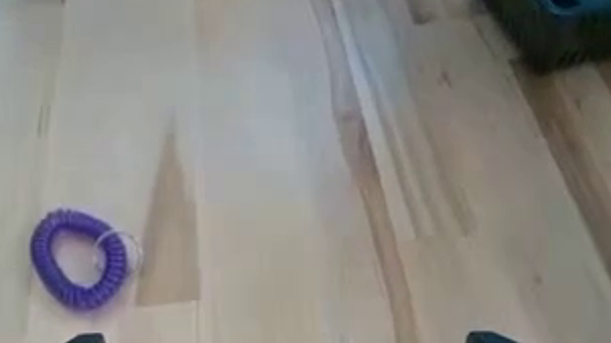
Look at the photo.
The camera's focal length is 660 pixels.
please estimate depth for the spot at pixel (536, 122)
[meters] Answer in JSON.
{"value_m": 0.364}
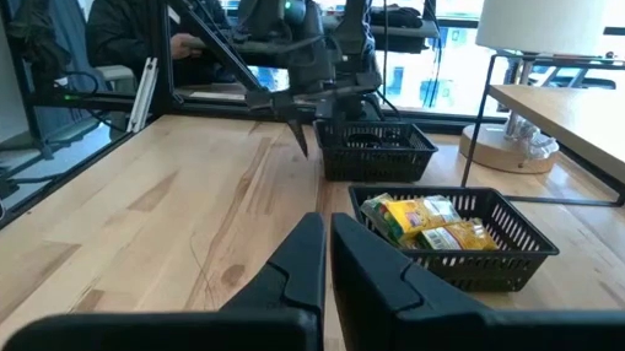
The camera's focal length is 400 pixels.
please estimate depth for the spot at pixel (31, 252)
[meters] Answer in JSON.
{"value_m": 0.361}
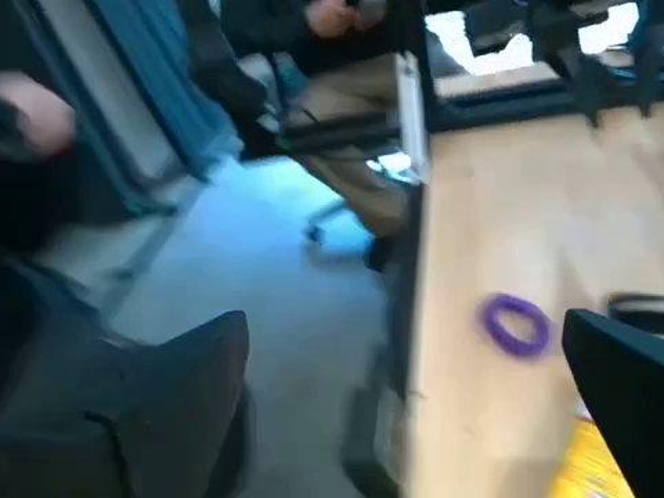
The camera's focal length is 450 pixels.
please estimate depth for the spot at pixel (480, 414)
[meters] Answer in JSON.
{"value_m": 0.284}
